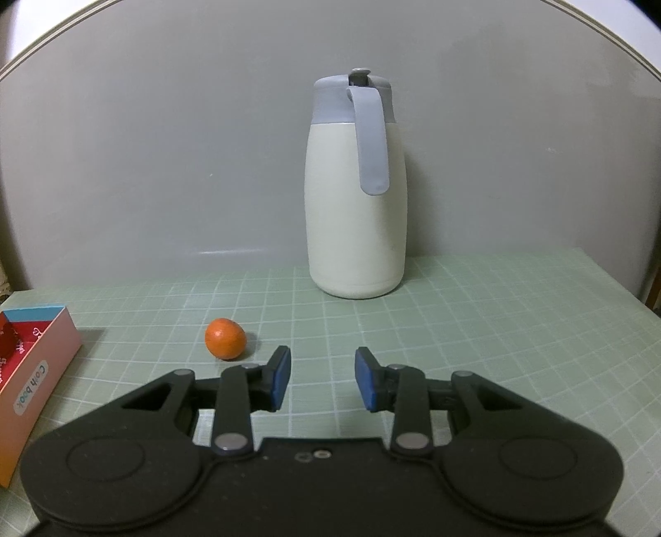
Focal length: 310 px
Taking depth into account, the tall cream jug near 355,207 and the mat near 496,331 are 0.207 metres apart.
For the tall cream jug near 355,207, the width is 0.120 metres.
